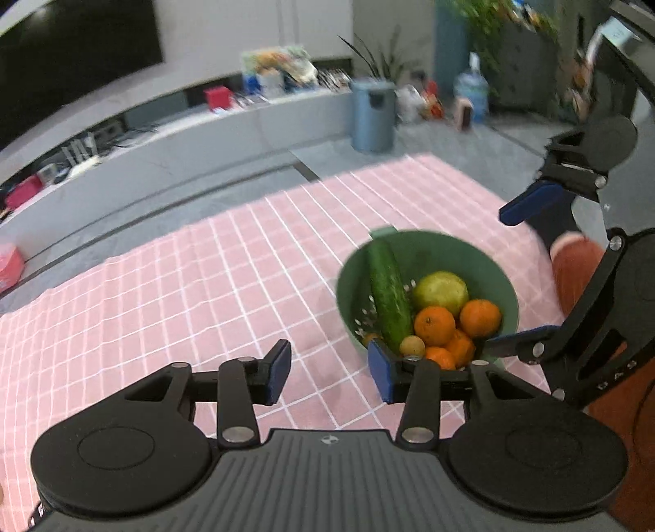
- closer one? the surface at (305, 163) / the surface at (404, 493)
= surface at (404, 493)
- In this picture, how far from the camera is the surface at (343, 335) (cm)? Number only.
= 34.3
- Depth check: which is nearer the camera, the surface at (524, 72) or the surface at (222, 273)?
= surface at (222, 273)
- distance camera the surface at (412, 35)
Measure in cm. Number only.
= 158.9
